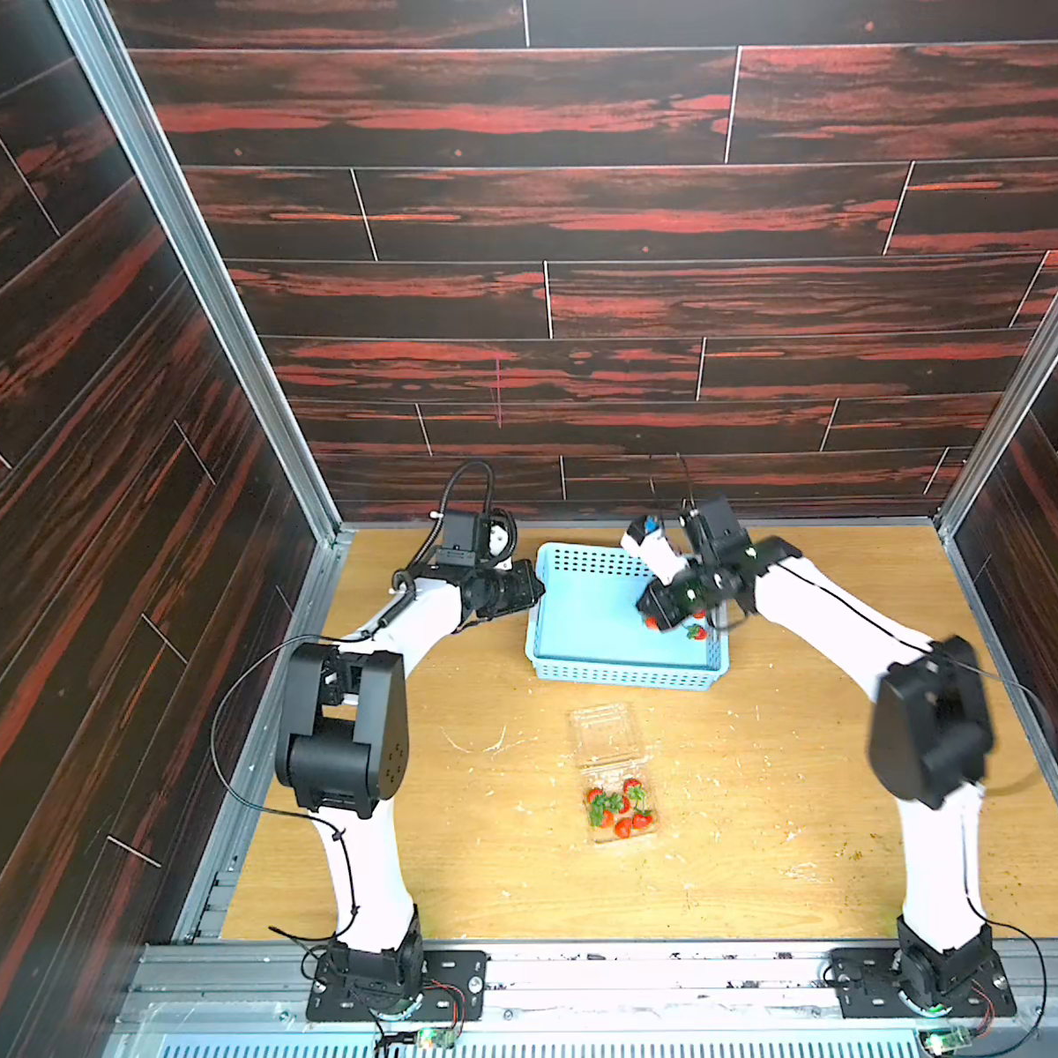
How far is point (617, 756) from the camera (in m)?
0.934
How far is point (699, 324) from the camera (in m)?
0.934
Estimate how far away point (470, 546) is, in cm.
79.2
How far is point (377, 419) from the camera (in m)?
1.068
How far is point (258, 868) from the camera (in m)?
0.843
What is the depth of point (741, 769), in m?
0.923
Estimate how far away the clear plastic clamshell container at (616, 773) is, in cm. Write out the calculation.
Physical size: about 20.5 cm
Endpoints: (600, 703), (631, 843)
Size in the image = sqrt((631 - 600)^2 + (843 - 703)^2) = 143 px
Focal length: about 650 px
Depth = focal length * physical size / size in the image = 650 * 20.5 / 143 = 93.2 cm
